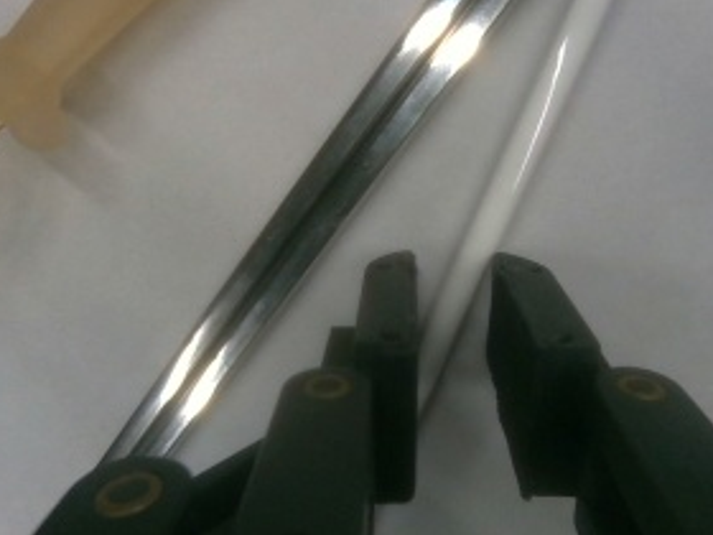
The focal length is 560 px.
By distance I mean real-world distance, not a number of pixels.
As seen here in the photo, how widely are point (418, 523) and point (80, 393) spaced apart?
7.5 centimetres

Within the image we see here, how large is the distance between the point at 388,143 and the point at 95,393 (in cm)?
7.9

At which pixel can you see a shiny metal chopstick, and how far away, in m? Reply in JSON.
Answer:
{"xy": [375, 146], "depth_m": 0.109}

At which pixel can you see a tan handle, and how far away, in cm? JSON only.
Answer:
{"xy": [57, 42], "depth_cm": 10.5}

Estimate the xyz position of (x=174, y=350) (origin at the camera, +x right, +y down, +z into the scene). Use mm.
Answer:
(-37, 17, 117)

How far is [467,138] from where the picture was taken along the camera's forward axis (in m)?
0.107

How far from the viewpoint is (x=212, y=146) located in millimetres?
113

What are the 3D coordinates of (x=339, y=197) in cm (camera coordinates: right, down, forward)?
(-0.3, -1.4, 11.0)

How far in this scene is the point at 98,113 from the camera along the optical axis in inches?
4.52

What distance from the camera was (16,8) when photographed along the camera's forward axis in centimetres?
11.5

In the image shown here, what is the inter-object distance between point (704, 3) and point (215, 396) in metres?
0.124

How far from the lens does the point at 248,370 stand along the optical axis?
116 mm

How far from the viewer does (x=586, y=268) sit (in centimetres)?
10.6

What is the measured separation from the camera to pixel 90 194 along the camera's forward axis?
116mm

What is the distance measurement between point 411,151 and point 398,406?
5.8cm

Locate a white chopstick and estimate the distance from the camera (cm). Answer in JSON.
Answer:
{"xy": [541, 95], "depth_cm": 10.5}

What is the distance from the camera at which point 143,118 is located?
11.4 cm
